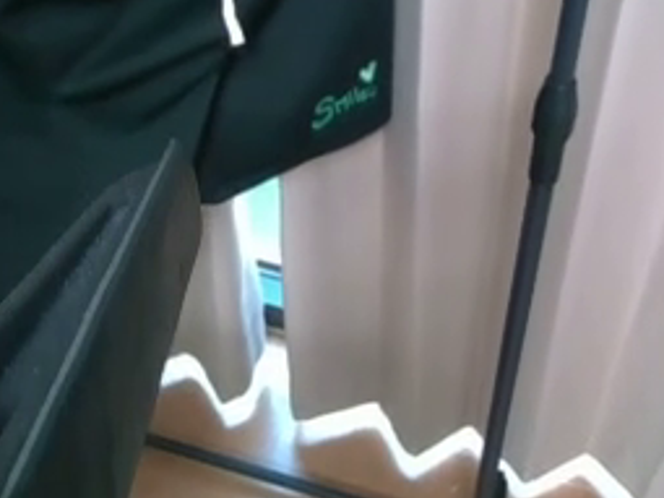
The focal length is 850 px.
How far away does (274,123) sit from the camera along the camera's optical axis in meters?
0.869

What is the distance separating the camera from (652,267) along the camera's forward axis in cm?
105.0

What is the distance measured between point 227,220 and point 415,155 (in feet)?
1.076

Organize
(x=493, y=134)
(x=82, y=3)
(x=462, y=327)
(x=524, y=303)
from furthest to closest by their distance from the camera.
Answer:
(x=462, y=327) → (x=493, y=134) → (x=524, y=303) → (x=82, y=3)

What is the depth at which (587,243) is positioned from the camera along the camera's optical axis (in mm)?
968

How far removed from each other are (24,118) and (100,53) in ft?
0.284

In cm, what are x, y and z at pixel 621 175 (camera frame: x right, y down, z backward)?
(32.4, -8.2, -90.7)

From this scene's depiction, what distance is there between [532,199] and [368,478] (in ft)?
2.523

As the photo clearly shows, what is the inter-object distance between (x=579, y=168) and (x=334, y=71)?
0.941ft

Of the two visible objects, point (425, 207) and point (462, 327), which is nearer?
point (425, 207)

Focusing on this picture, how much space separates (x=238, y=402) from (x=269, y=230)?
389 mm

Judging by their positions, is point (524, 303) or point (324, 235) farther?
point (324, 235)

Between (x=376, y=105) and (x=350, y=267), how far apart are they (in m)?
0.316

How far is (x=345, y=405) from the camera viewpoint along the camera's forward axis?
1391 millimetres

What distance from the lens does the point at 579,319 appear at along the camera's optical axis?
1067 millimetres

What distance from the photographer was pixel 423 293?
1.107 meters

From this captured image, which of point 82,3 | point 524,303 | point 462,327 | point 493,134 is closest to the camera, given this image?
point 82,3

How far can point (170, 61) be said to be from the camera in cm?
74.3

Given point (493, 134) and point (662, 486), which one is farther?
point (662, 486)

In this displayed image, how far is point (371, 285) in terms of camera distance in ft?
3.989

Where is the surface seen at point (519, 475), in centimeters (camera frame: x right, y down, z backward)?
(29.6, 35.4, -130.4)

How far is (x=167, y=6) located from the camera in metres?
0.715

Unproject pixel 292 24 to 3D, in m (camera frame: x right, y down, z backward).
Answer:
(-0.035, -0.214, -0.808)
